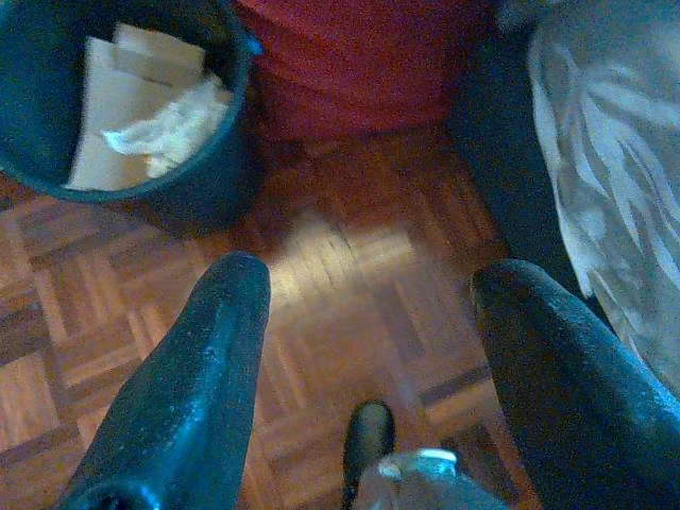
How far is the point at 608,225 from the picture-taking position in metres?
0.458

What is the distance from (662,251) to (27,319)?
0.905 metres

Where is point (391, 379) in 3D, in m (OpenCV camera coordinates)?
(0.078, 0.194, 0.674)

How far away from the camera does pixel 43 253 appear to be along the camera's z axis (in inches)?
29.29

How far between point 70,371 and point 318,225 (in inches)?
18.64

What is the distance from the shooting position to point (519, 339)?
0.268 ft

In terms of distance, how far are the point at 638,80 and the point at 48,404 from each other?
2.939 feet

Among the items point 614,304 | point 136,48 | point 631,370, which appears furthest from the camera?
point 136,48

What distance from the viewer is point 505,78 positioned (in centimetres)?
52.9

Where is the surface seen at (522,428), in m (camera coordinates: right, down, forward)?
(0.034, 0.032, 0.080)

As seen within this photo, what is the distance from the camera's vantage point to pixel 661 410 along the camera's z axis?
0.185 feet

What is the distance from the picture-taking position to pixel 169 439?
0.053 meters

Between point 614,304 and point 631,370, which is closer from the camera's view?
point 631,370

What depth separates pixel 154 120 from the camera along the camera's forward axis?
619 mm

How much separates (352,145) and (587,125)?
1.285ft

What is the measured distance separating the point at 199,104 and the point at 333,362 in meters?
0.434

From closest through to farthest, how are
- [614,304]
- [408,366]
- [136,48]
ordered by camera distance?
[614,304], [136,48], [408,366]

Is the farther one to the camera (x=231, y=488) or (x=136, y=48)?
(x=136, y=48)

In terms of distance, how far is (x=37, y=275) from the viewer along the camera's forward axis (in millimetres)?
737

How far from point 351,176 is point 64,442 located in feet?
2.075

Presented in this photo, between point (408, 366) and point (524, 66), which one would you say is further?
point (408, 366)

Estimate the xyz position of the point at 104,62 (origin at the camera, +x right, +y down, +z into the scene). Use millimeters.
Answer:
(-325, -266, 586)

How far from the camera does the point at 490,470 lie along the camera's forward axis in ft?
2.141
